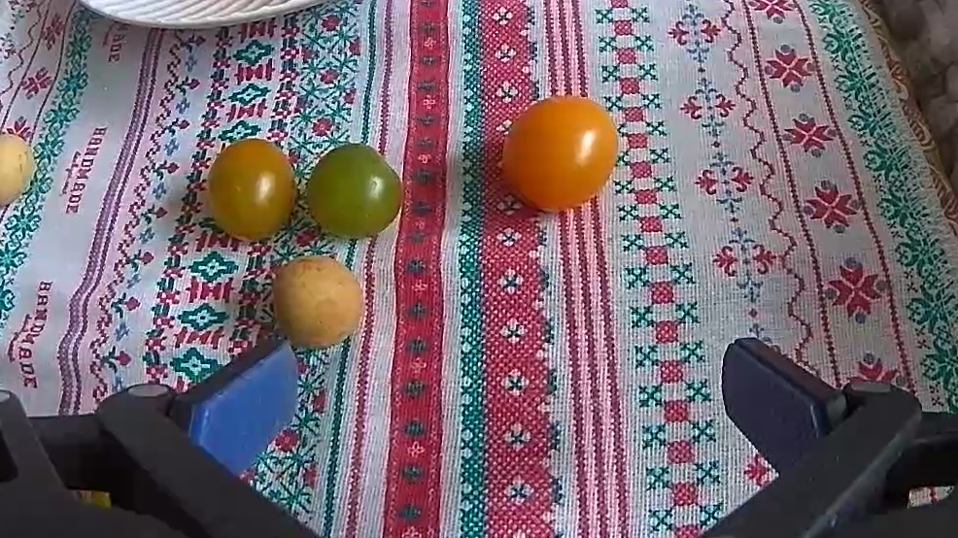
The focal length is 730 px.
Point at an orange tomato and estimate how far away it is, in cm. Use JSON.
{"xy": [560, 152], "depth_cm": 20.0}
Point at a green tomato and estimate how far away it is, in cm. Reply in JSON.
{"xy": [352, 189], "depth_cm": 20.4}
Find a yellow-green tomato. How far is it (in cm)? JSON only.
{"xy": [252, 186], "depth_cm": 20.8}
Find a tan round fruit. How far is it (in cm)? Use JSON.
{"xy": [317, 302], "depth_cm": 18.5}
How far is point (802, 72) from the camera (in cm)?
23.5
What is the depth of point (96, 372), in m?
0.19
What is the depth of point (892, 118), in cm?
21.8
